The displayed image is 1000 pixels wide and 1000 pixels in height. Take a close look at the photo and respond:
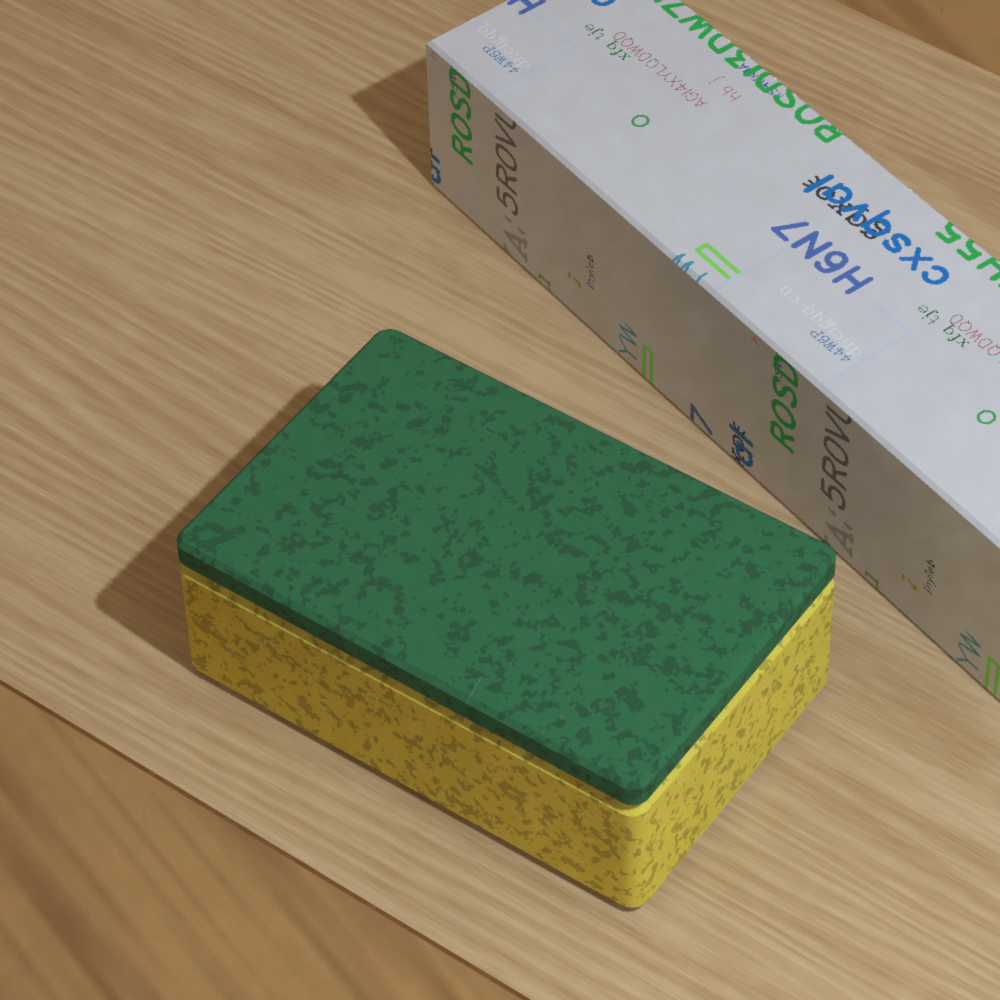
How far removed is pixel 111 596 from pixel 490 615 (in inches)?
3.31

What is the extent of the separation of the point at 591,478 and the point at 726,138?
8.4 cm

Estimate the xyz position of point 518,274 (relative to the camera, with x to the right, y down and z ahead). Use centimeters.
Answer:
(0.4, -4.3, 74.2)

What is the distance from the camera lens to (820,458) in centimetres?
68.1

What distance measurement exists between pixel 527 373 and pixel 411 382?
53 millimetres

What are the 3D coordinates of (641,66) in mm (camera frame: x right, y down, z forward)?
(26, -81, 724)

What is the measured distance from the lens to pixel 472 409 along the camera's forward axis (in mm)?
671

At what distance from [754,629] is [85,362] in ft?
0.52

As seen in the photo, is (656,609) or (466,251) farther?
(466,251)

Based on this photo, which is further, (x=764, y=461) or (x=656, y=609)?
(x=764, y=461)

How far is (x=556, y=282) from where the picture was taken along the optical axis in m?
0.73

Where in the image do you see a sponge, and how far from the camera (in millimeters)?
(509, 612), 641 millimeters

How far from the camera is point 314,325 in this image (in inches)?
28.91

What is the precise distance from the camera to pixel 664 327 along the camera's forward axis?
2.317ft

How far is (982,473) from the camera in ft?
2.15

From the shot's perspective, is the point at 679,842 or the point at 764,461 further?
the point at 764,461

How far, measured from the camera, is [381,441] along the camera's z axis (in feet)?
2.19

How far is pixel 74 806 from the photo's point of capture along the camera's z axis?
0.66 meters
